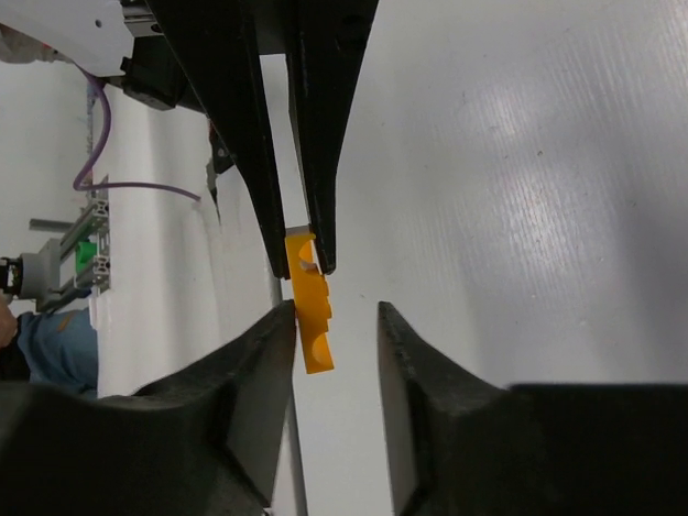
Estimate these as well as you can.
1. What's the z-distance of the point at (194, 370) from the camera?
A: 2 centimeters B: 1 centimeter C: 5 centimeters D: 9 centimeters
D
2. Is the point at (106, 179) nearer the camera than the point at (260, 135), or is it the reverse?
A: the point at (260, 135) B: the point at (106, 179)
A
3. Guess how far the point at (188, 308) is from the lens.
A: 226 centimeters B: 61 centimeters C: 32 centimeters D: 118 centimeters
B
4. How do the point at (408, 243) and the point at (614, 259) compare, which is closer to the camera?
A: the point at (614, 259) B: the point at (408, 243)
A
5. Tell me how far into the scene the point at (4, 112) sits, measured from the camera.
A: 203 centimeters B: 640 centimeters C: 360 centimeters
A
